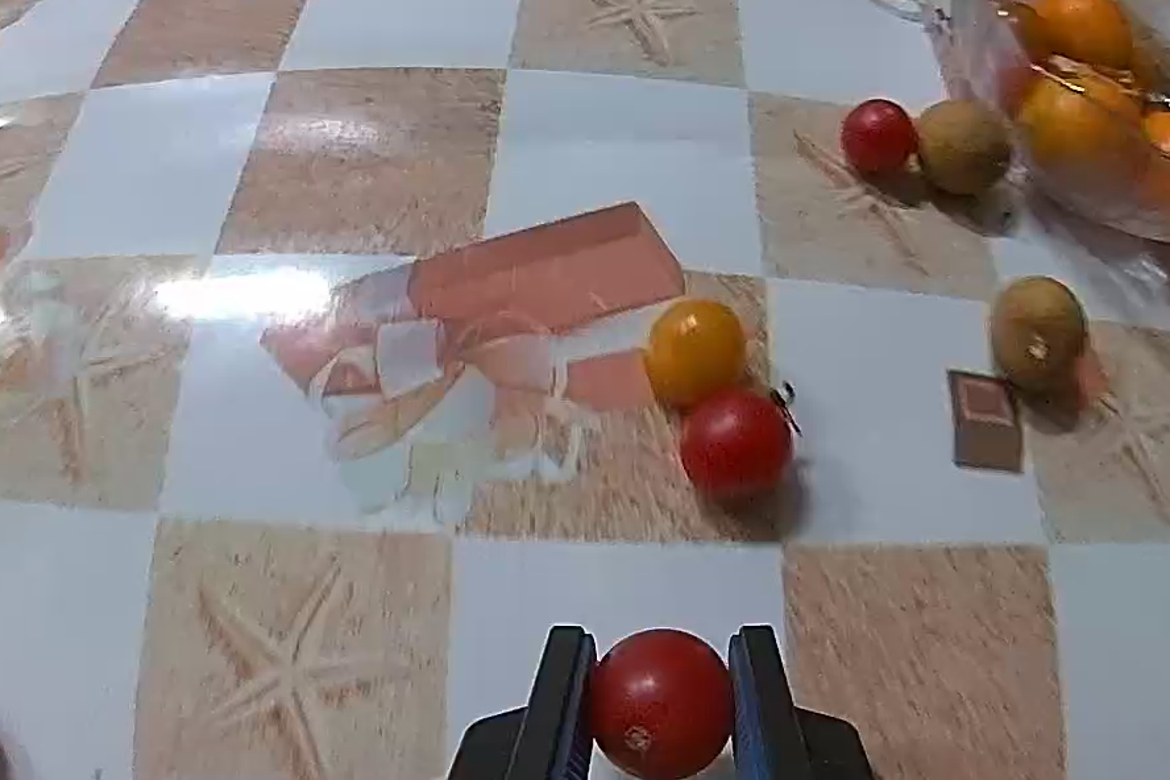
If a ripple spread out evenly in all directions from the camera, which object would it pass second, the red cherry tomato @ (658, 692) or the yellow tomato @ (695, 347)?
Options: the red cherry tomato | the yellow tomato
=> the yellow tomato
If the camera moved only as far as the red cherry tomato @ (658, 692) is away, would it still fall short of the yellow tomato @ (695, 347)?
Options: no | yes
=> yes
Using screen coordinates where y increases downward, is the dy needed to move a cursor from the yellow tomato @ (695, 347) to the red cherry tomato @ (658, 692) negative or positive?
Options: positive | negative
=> positive
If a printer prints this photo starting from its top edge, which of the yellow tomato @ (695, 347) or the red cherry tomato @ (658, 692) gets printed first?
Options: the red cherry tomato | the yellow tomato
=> the yellow tomato
